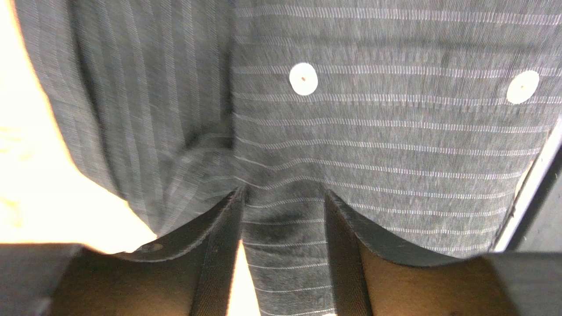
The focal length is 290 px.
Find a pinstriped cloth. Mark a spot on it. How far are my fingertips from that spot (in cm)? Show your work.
Where the fingertips would meet: at (283, 197), depth ≈ 14.9 cm
Pinstriped cloth: at (188, 123), depth ≈ 16.9 cm
Ahead = object depth - fingertip depth = 16.9 - 14.9 = 2.0 cm
Right of the fingertips ≈ -5.7 cm
Down from the fingertips ≈ -4.1 cm
Distance = sqrt(ahead^2 + right^2 + down^2) = sqrt(2.0^2 + (-5.7)^2 + (-4.1)^2) = 7.3 cm
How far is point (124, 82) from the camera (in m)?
0.16
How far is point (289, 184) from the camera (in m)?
0.16
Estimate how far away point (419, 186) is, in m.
0.15
